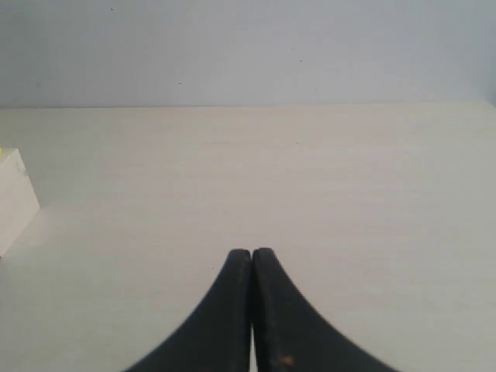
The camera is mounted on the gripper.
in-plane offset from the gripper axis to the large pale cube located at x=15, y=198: 0.239 metres left, 0.092 metres down
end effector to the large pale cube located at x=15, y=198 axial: 0.269 metres
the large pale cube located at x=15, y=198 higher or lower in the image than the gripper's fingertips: higher
